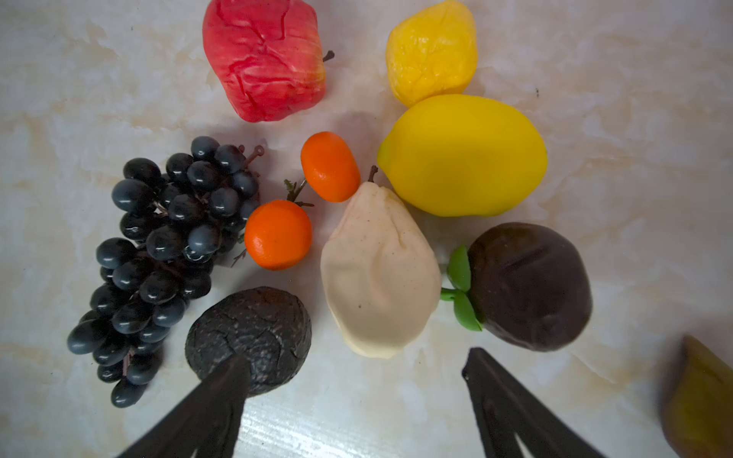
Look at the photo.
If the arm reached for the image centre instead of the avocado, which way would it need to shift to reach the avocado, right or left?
Left
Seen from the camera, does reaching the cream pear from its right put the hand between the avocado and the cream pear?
No
